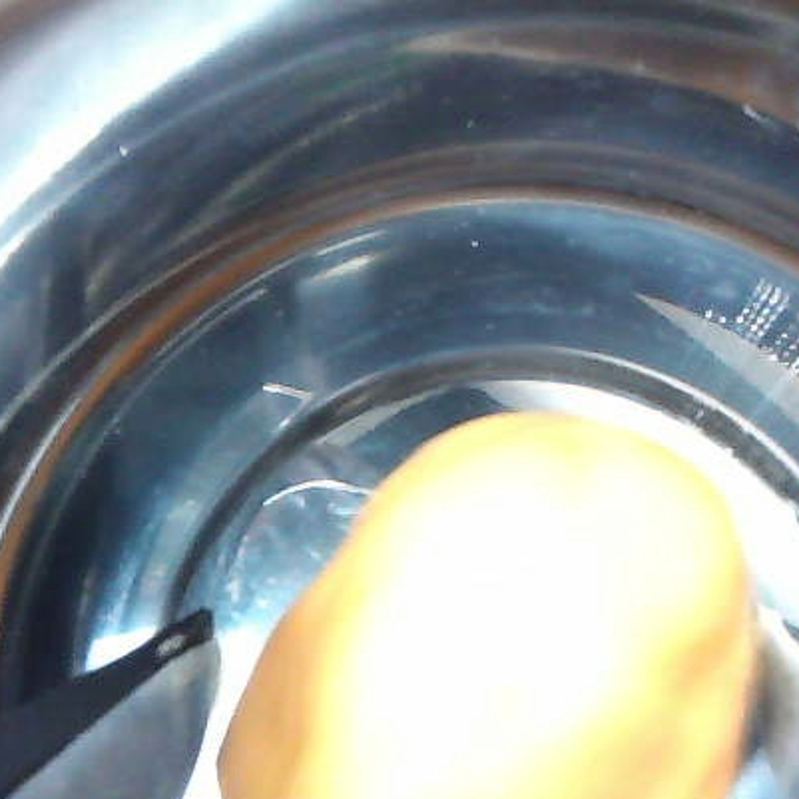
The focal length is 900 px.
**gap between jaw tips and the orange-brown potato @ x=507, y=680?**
around 3.8 cm

